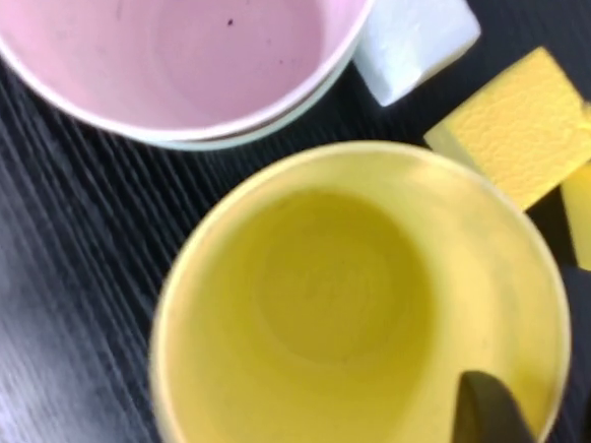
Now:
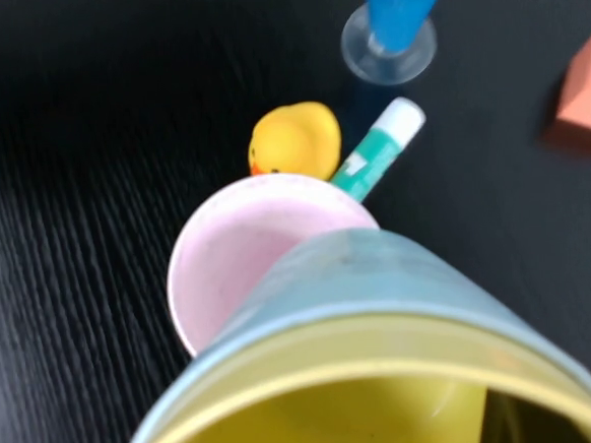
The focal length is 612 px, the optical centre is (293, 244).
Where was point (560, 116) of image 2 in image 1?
out of view
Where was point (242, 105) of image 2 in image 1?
out of view
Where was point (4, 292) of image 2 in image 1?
out of view
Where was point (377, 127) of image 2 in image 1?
out of view
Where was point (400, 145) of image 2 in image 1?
out of view
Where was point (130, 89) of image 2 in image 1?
out of view
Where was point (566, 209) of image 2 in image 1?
out of view
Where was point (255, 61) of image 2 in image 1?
out of view
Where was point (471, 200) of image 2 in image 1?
out of view
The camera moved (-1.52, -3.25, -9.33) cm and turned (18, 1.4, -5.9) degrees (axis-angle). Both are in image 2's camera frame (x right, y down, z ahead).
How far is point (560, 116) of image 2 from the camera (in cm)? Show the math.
Match in image 1: out of view, so can't triangulate
Estimated depth ≈ 34.2 cm
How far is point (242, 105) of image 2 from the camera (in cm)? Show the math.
Match in image 1: out of view, so can't triangulate
Estimated depth ≈ 33.9 cm
